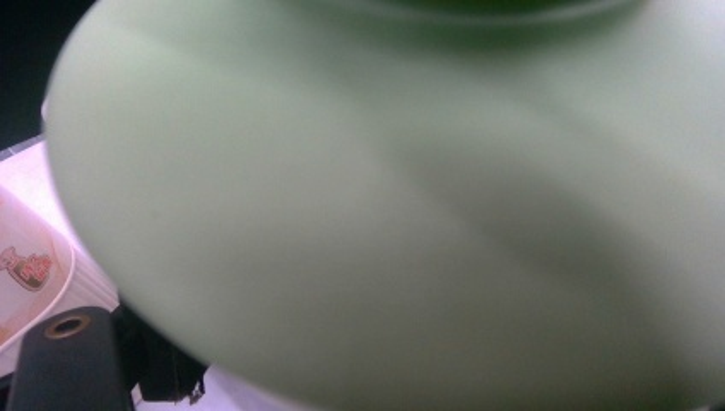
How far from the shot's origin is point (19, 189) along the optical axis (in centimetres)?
31.9

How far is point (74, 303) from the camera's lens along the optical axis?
15.7 centimetres

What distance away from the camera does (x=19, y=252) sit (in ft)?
0.42

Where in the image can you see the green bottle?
(411, 214)
